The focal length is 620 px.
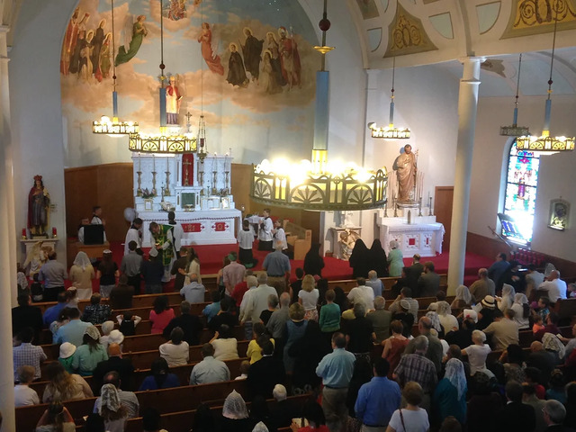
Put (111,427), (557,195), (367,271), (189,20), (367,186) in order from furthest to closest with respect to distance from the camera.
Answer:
1. (189,20)
2. (557,195)
3. (367,271)
4. (111,427)
5. (367,186)

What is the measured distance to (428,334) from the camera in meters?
7.50

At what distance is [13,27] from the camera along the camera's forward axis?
525 inches

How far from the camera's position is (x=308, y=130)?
19.3m

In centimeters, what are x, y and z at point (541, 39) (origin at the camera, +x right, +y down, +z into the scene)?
(436, -304, 1073)

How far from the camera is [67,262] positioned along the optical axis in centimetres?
1493

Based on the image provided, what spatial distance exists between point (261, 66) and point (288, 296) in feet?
39.7

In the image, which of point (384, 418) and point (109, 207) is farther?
point (109, 207)

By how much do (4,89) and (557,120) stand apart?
499 inches

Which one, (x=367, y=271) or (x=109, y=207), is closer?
(x=367, y=271)

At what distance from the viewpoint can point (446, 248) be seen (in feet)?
61.6

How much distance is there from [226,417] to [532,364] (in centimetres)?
389

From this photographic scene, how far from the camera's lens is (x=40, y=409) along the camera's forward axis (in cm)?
673

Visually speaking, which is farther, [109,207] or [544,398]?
[109,207]

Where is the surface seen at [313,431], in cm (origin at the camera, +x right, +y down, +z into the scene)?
(23, 195, 563)

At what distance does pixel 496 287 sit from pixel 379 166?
239 inches

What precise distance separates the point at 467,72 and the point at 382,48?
12.8ft

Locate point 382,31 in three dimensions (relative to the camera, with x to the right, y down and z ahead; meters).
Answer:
(2.38, -4.64, 15.64)

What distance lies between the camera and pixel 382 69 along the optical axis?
17.0 meters

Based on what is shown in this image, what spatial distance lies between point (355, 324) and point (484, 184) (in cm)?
1187

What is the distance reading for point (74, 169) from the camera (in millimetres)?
16969

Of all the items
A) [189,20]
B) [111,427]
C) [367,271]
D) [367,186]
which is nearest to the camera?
[367,186]

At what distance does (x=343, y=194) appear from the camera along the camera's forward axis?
14.6ft
